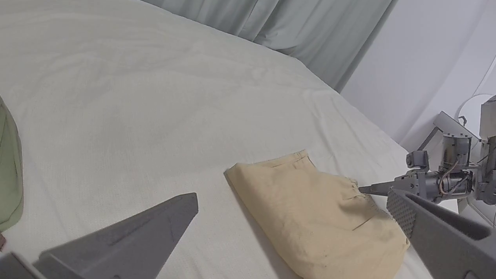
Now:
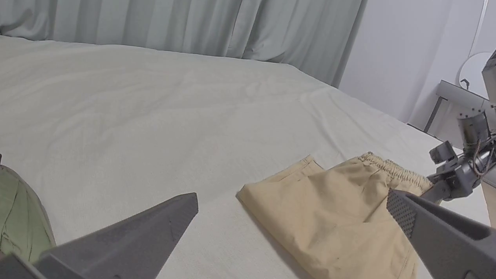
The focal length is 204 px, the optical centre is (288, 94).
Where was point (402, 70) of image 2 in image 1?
[406, 91]
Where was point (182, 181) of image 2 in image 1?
[170, 146]
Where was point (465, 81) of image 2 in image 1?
[463, 118]
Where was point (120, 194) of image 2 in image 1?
[104, 144]
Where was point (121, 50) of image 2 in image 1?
[136, 5]
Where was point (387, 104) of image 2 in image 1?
[383, 121]
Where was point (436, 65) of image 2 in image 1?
[440, 95]
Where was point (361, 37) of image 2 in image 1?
[374, 50]
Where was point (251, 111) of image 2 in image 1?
[254, 94]
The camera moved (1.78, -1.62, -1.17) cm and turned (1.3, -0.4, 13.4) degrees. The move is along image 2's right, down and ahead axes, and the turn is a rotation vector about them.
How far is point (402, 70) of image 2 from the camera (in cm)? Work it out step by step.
Match in image 1: (406, 91)
Lens distortion: too large to triangulate
Depth by eye ≈ 190.3 cm
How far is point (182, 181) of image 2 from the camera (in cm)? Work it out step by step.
Match in image 1: (170, 146)
Lens distortion: too large to triangulate
Depth by eye ≈ 27.5 cm
